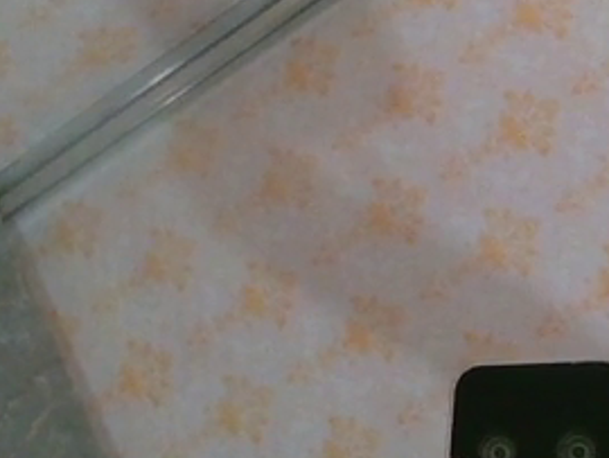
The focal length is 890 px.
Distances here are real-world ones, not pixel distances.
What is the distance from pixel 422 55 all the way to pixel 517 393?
53.8cm

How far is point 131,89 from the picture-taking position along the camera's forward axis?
771 millimetres

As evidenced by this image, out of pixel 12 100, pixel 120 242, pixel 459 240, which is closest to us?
pixel 459 240

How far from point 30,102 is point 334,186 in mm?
249

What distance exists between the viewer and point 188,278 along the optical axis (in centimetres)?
75.9

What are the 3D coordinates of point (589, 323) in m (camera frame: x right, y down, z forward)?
(0.207, 0.069, 0.622)

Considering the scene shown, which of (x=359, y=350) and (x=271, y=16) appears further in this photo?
(x=271, y=16)

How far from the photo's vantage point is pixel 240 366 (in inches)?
28.69

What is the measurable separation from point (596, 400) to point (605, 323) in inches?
17.93

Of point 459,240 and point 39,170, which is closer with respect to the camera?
point 459,240

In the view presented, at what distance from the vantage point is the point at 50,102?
75.4cm

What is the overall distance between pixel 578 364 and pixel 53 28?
0.569 meters

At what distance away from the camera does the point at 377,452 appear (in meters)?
0.672

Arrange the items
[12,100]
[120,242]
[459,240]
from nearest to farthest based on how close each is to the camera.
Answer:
[459,240] < [12,100] < [120,242]

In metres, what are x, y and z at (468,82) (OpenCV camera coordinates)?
(0.129, -0.115, 0.684)

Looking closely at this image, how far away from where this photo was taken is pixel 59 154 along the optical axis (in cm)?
79.2

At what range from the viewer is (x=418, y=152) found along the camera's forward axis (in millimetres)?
693

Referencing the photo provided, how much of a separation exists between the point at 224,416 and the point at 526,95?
1.139 ft

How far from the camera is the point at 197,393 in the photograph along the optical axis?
741 mm

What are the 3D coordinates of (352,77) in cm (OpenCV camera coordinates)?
(4.1, -12.3, 72.4)

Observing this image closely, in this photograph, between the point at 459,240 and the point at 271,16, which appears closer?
the point at 459,240

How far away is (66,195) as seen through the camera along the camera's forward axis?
32.13 inches

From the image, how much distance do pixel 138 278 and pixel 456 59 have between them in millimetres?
322
